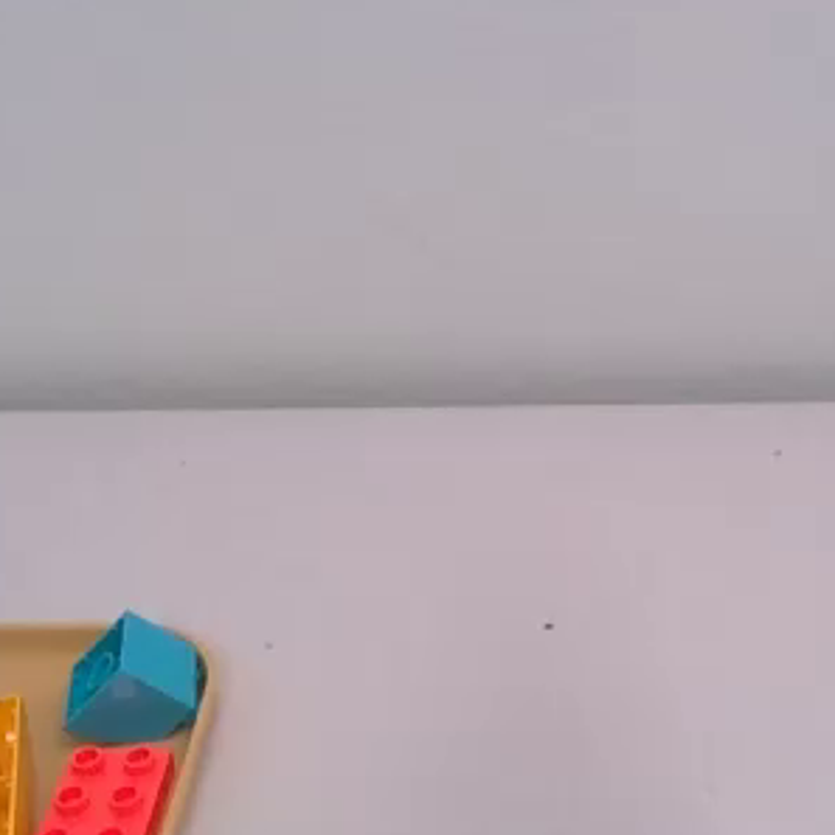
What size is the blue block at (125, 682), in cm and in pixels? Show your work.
True size ≈ 4.3 cm
Endpoints: (77, 666), (197, 706)
Apparent size = √((197 - 77)² + (706 - 666)²) = 126 px
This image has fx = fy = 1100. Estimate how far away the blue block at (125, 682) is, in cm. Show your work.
Depth = focal length · true size / apparent size = 1100 · 4.3 / 126 = 37.5 cm
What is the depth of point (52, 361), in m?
0.571
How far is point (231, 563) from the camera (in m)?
0.447
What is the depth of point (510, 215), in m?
0.541
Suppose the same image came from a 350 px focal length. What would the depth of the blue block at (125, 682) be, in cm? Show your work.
Depth = focal length · true size / apparent size = 350 · 4.3 / 126 = 11.9 cm
